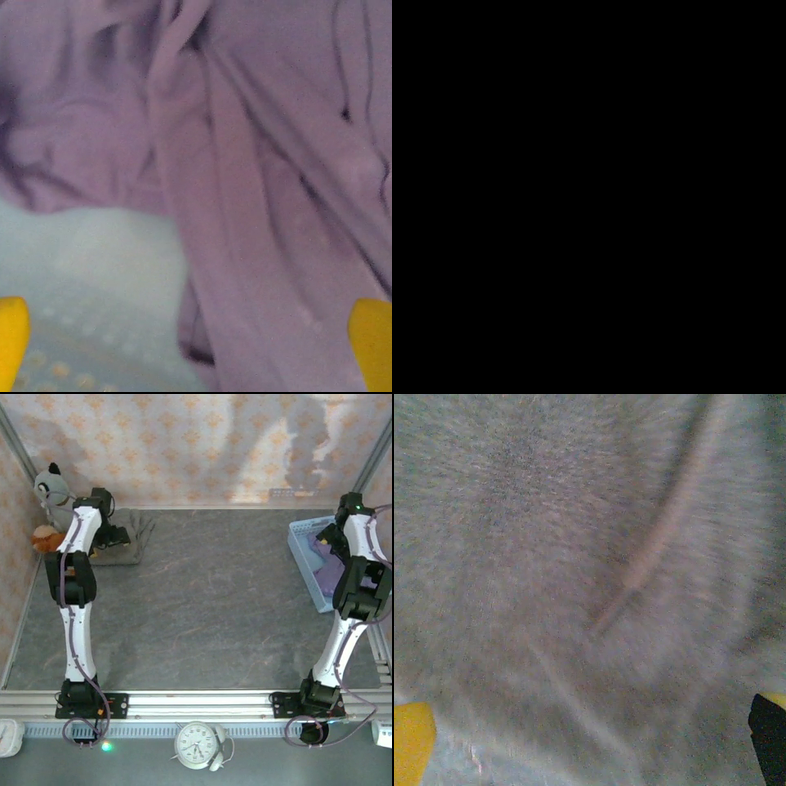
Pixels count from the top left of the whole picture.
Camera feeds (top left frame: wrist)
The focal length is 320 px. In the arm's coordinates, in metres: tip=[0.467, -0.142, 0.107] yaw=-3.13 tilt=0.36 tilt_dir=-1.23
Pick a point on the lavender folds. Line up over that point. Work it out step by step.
Lavender folds: pixel (267, 163)
Going straight down, the gripper lands at: (203, 259)
Offset right in the image ≈ 0.025 m
Offset up in the image ≈ 0.043 m
Image right, in the arm's axes = (cos(yaw), sin(yaw)) = (cos(-3.13), sin(-3.13)) = (-1.000, -0.012)
Image up, in the arm's axes = (-sin(yaw), cos(yaw)) = (0.012, -1.000)
Move = offset right × image right + offset up × image up = 0.025 × (-1.000, -0.012) + 0.043 × (0.012, -1.000) = (-0.024, -0.043) m
Goal = tip + move = (0.467, -0.142) + (-0.024, -0.043) = (0.443, -0.185) m
Distance to move = √((-0.024)² + (-0.043)²) = 0.049 m
Already lined up (within 0.02 m)? 0.049 ≥ 0.02, so no
